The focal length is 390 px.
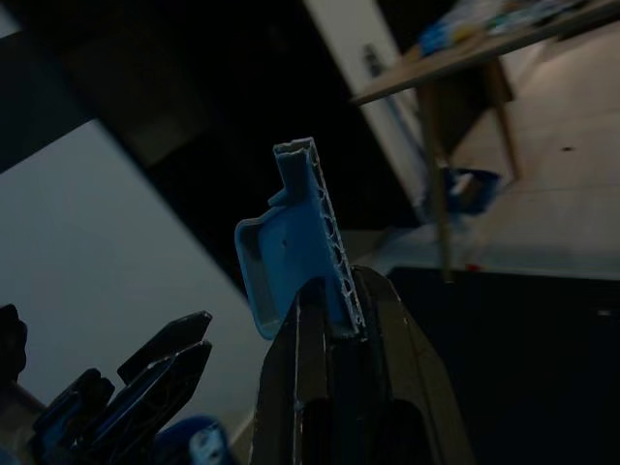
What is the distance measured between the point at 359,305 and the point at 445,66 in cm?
85.1

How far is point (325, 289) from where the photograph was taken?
0.093m

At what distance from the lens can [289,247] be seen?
12.8cm

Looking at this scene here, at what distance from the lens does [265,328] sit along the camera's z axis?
138 millimetres

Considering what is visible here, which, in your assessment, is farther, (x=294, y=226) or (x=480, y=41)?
(x=480, y=41)

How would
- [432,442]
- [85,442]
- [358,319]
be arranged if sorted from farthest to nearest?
1. [85,442]
2. [358,319]
3. [432,442]

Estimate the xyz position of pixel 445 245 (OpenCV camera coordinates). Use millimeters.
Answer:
(394, 57, 1136)

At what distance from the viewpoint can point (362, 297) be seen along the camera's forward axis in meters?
0.089

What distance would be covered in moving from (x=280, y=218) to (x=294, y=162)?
0.028 m

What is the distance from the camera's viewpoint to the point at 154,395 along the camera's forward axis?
0.184 meters

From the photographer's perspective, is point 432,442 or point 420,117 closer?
point 432,442

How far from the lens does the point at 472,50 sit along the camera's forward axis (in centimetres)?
79.2

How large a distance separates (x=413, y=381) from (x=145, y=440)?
16.9 cm

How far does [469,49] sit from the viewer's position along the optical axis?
0.806 m

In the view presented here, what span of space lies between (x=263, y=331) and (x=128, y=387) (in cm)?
9.5

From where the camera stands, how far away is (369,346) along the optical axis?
7.8 cm

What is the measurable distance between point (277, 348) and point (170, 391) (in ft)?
0.459

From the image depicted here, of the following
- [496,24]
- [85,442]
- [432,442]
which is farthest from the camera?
[496,24]

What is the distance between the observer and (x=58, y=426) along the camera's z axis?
188 mm

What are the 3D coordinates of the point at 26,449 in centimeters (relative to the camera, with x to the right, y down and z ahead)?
(-13.5, 10.8, 19.1)

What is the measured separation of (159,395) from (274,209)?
11.8 cm

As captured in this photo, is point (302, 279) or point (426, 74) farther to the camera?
point (426, 74)

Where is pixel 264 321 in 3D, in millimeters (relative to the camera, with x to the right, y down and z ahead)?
(-15, 33, 138)
